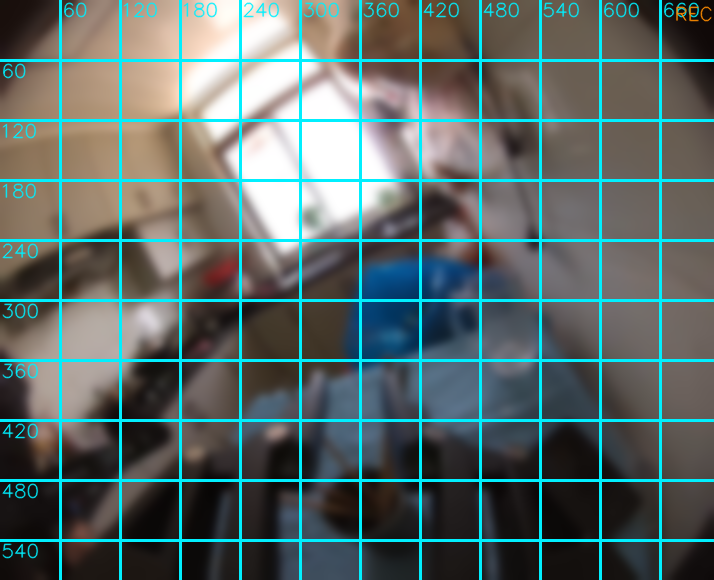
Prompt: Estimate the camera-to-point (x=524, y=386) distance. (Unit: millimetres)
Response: Somewhere near 325 mm.

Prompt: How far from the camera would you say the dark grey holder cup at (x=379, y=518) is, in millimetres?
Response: Its depth is about 213 mm.

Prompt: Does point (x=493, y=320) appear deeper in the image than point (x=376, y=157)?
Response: nope

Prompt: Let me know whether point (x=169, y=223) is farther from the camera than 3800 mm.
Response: nope

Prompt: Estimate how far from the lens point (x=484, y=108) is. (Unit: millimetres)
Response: Depth: 371 mm.

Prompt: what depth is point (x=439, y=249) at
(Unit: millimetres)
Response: Point (x=439, y=249) sits about 1199 mm away.

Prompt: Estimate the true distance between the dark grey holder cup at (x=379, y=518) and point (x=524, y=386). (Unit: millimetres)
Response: They're about 265 mm apart.

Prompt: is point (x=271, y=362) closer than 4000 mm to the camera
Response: yep

